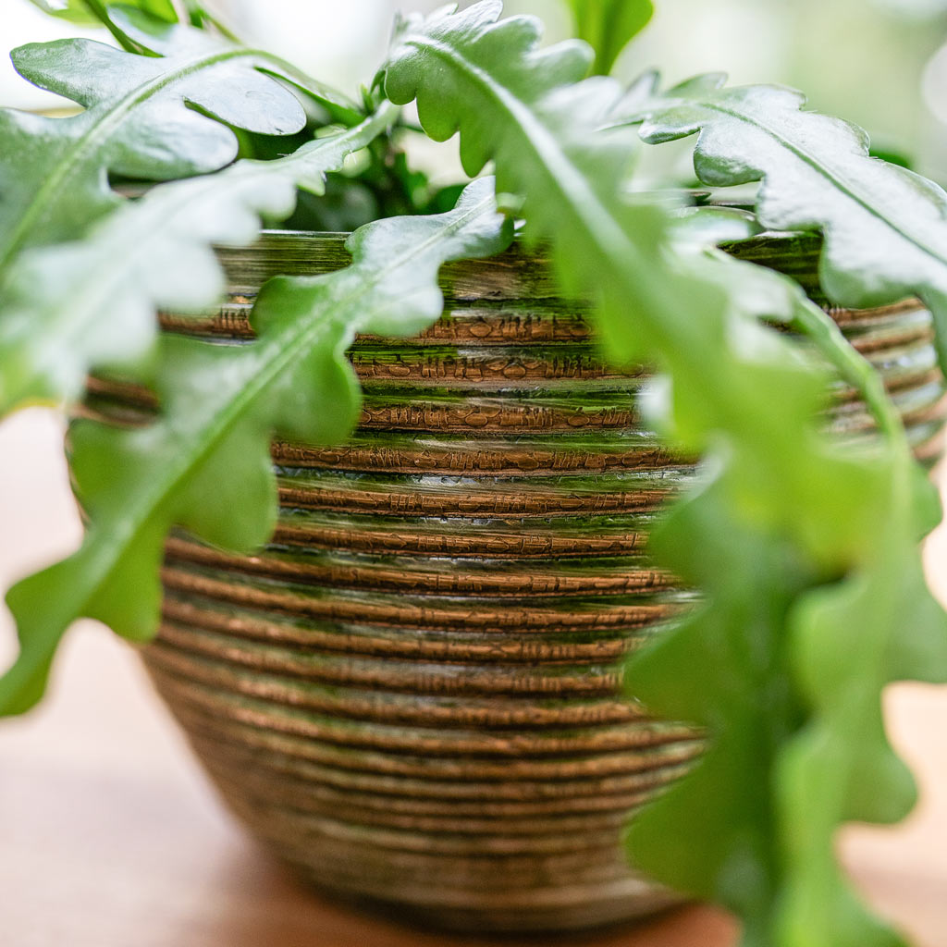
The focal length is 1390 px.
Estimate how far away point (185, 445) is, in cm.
22.8
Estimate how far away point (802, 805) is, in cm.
19.7
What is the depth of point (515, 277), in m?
0.258
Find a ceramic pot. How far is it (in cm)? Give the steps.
Location: (462, 607)
Edges: (320, 885), (746, 243)
Span in the image = √((746 − 320)² + (885 − 243)²) = 770 px
Physical span ≈ 15.5 cm
Distance = focal length × physical span ÷ span in the image = 1390 × 15.5 ÷ 770 = 28.0 cm
